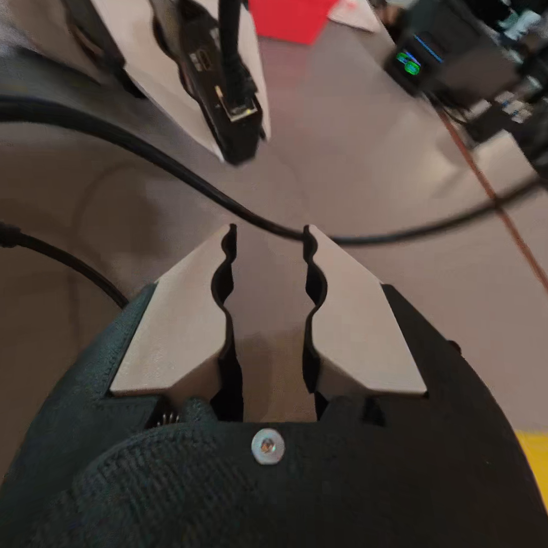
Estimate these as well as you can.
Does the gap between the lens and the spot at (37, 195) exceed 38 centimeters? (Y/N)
N
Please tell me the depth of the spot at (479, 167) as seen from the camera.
approx. 41.3 centimeters
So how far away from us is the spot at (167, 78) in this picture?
approx. 13.5 centimeters
